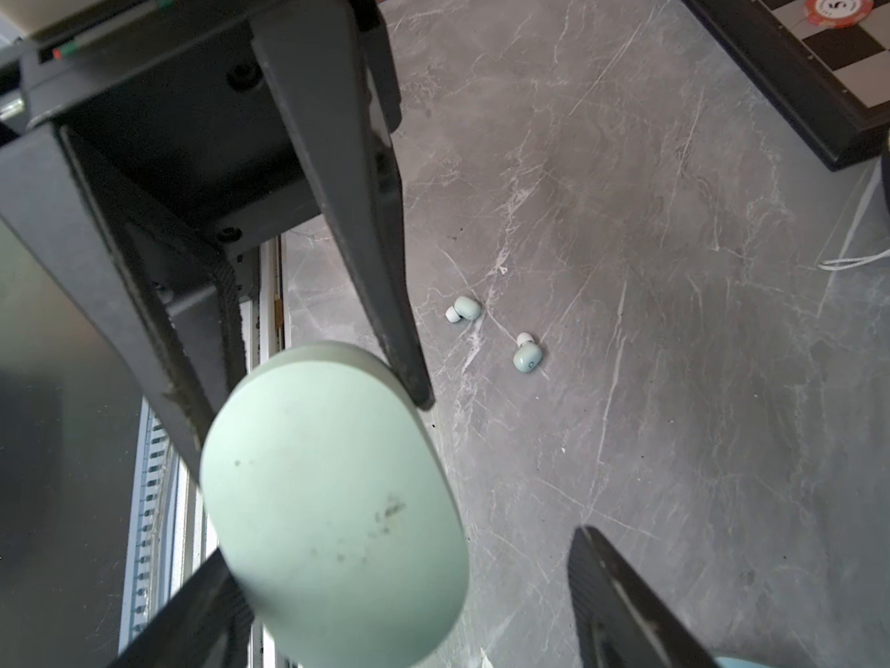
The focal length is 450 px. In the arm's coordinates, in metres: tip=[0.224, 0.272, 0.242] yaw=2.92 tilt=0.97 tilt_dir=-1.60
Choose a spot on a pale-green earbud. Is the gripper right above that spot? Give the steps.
Pale-green earbud: at (465, 309)
Spot straight below the gripper: (409, 549)
Gap right in the image ≈ -0.017 m, after correcting for the viewing angle (in raw pixels, the point is right of the landing spot)
Gap up in the image ≈ 0.153 m
Image right, in the arm's axes = (cos(yaw), sin(yaw)) = (cos(2.92), sin(2.92)) = (-0.976, 0.220)
Image up, in the arm's axes = (-sin(yaw), cos(yaw)) = (-0.220, -0.976)
Move = gap right * image right + gap up * image up = -0.017 * (-0.976, 0.220) + 0.153 * (-0.220, -0.976) = (-0.017, -0.153) m
Goal = tip + move = (0.224, 0.272) + (-0.017, -0.153) = (0.207, 0.119) m
Length of the move = sqrt((-0.017)^2 + (-0.153)^2) = 0.154 m
Lined up (within 0.02 m)? 0.154 >= 0.02, so no
